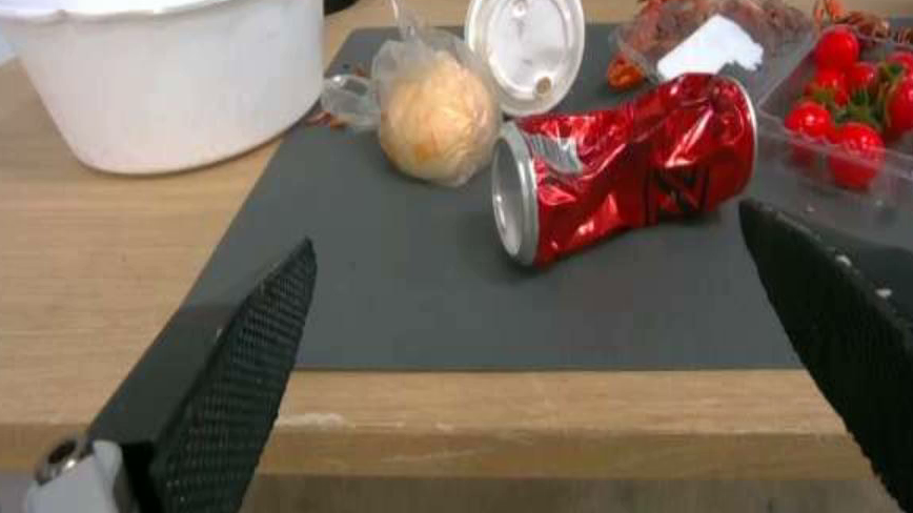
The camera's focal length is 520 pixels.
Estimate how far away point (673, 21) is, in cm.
42.8
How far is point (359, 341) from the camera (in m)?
0.235
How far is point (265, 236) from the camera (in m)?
0.297
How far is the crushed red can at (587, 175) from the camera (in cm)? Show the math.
True size ≈ 13.9 cm
Edges: (493, 201), (755, 131)
Apparent size = √((755 - 493)² + (201 - 131)²) = 271 px
Distance = focal length × true size / apparent size = 520 × 13.9 / 271 = 26.7 cm
